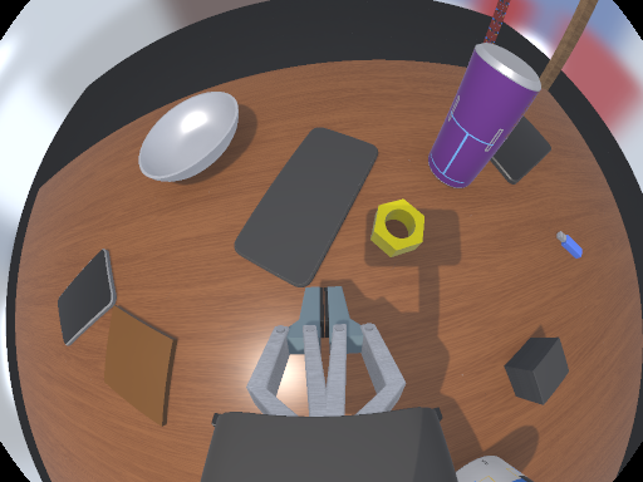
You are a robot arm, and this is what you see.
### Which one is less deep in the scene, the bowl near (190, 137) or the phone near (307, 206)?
phone

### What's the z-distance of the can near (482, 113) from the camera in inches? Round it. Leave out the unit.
5

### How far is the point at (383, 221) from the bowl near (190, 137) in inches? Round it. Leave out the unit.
10

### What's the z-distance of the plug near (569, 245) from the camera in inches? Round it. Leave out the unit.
6

